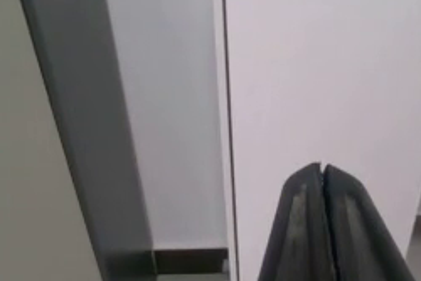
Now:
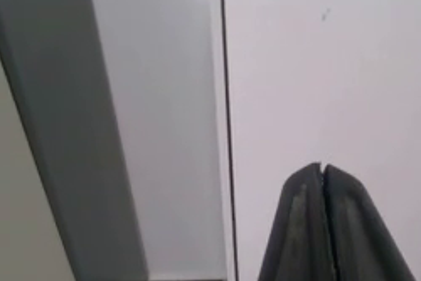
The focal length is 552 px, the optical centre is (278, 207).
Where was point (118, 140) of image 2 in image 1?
[125, 111]
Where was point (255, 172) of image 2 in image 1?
[250, 129]
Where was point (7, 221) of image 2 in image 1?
[27, 172]
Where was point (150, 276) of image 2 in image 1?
[154, 245]
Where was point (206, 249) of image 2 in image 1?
[207, 219]
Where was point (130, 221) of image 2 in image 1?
[135, 189]
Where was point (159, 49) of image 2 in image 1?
[162, 24]
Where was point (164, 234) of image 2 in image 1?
[166, 204]
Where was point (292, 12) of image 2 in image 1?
out of view
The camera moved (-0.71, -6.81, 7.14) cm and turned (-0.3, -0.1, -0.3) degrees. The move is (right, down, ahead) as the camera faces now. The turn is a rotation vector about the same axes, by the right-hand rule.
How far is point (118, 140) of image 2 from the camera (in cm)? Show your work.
Same point in image 1: (125, 111)
Lens distortion: small
With the camera's turn undone = (125, 111) rotated by (0.3, 0.1, 0.3) degrees = (126, 107)
Parallax in y = 107 - 140 = -33 px
Pixels from centre = 107 - 207 = -100 px
Depth = (focal length × move down - pixels from centre × move ahead) / parallax = (552 × (-6.81) - (-100) × 7.14) / (-33) = (-3759.12 - (-714)) / (-33) = -3045.12 / (-33) = 92.3 cm
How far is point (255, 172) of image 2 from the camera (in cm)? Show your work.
Same point in image 1: (250, 129)
Lens distortion: small
With the camera's turn undone = (250, 129) rotated by (0.3, 0.1, 0.3) degrees = (251, 126)
Parallax in y = 126 - 172 = -46 px
Pixels from centre = 126 - 207 = -81 px
Depth = (focal length × move down - pixels from centre × move ahead) / parallax = (552 × (-6.81) - (-81) × 7.14) / (-46) = (-3759.12 - (-578.34)) / (-46) = -3180.78 / (-46) = 69.1 cm
